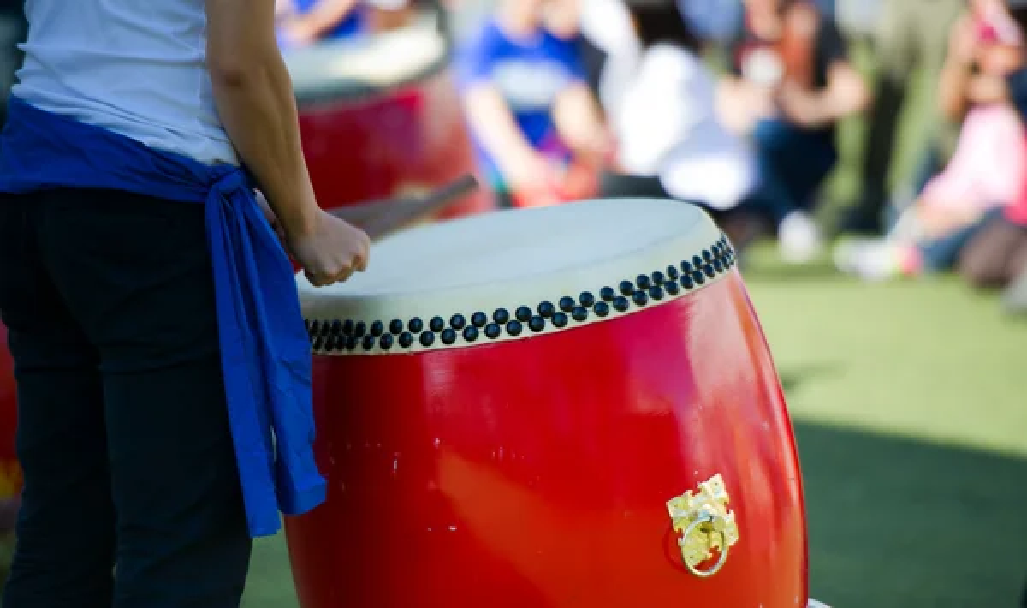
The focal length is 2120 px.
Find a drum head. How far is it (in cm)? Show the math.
Position in the image: (517, 274)
Edge pixels: (305, 315), (723, 237)
Size in the image = sqrt((723 - 305)**2 + (315 - 237)**2) = 425 px
Physical size ~ 56.9 cm
Depth = focal length * physical size / size in the image = 2120 * 56.9 / 425 = 283.8 cm
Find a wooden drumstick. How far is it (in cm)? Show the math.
Position in the image: (403, 208)
Edge pixels: (329, 213), (476, 187)
Size in the image = sqrt((476 - 329)**2 + (213 - 187)**2) = 149 px
Physical size ~ 21.7 cm
Depth = focal length * physical size / size in the image = 2120 * 21.7 / 149 = 308.8 cm
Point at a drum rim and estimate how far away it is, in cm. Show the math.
Position in the image: (524, 315)
Edge pixels: (312, 350), (736, 264)
Size in the image = sqrt((736 - 312)**2 + (350 - 264)**2) = 433 px
Physical size ~ 56.6 cm
Depth = focal length * physical size / size in the image = 2120 * 56.6 / 433 = 277.1 cm
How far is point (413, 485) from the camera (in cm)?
274.7
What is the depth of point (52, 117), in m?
2.539
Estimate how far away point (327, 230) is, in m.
2.665
